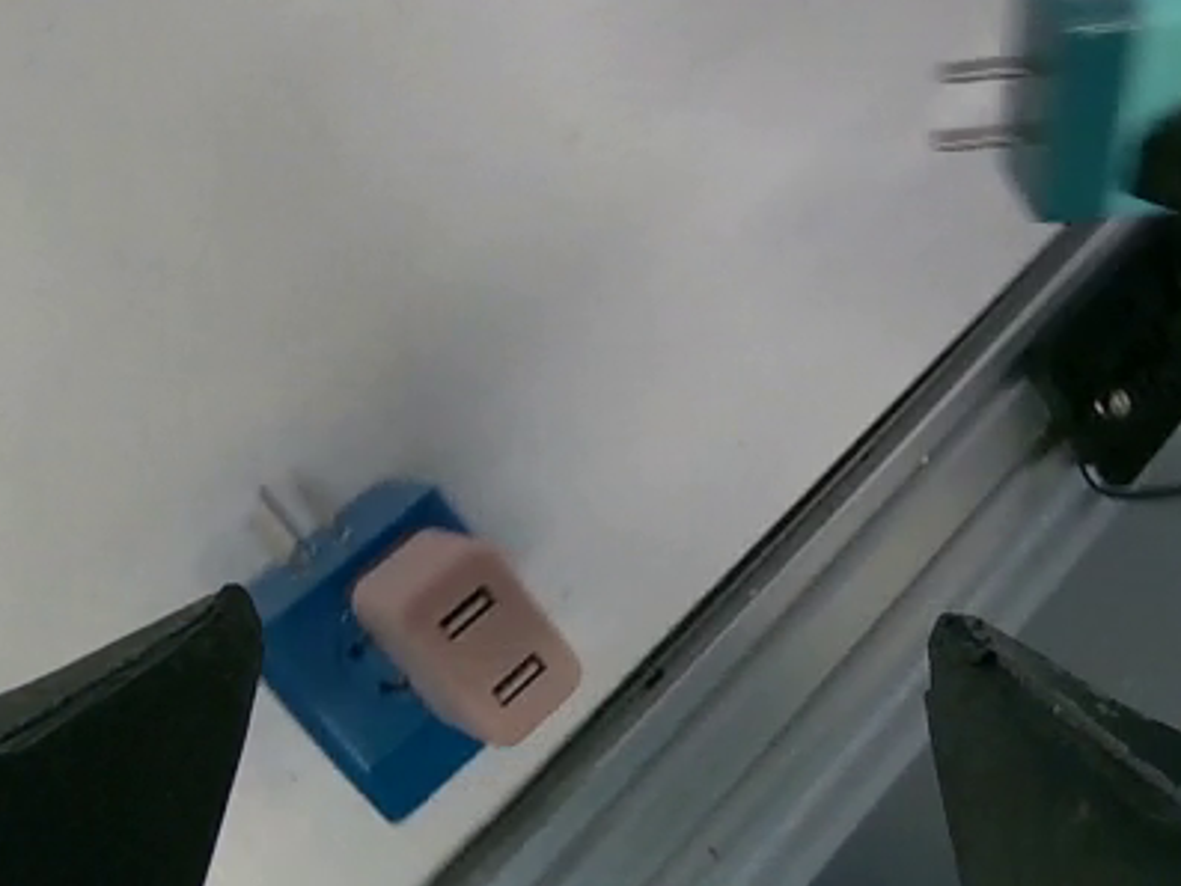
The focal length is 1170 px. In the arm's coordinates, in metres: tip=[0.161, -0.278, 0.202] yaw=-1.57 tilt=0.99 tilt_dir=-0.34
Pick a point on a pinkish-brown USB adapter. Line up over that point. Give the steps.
Pinkish-brown USB adapter: pixel (447, 605)
Going straight down, the gripper lands at: (398, 590)
Error right in the picture ≈ 0.008 m
Error up in the picture ≈ -0.002 m
Picture right, in the arm's axes = (cos(yaw), sin(yaw)) = (cos(-1.57), sin(-1.57)) = (0.001, -1.000)
Picture up, in the arm's axes = (-sin(yaw), cos(yaw)) = (1.000, 0.001)
Move = error right × picture right + error up × picture up = 0.008 × (0.001, -1.000) + (-0.002) × (1.000, 0.001) = (-0.002, -0.008) m
Goal = tip + move = (0.161, -0.278) + (-0.002, -0.008) = (0.159, -0.286) m
Length of the move = √((-0.002)² + (-0.008)²) = 0.008 m
Lined up before moving (within 0.02 m)? 0.008 < 0.02, so yes
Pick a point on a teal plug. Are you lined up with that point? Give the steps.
Teal plug: pixel (1134, 37)
Going straight down, the gripper lands at: (398, 590)
Error right in the picture ≈ 0.088 m
Error up in the picture ≈ 0.092 m
Picture right, in the arm's axes = (cos(yaw), sin(yaw)) = (cos(-1.57), sin(-1.57)) = (0.001, -1.000)
Picture up, in the arm's axes = (-sin(yaw), cos(yaw)) = (1.000, 0.001)
Move = error right × picture right + error up × picture up = 0.088 × (0.001, -1.000) + 0.092 × (1.000, 0.001) = (0.092, -0.088) m
Goal = tip + move = (0.161, -0.278) + (0.092, -0.088) = (0.253, -0.366) m
Length of the move = √(0.092² + (-0.088)²) = 0.127 m
Lined up (within 0.02 m)? 0.127 ≥ 0.02, so no
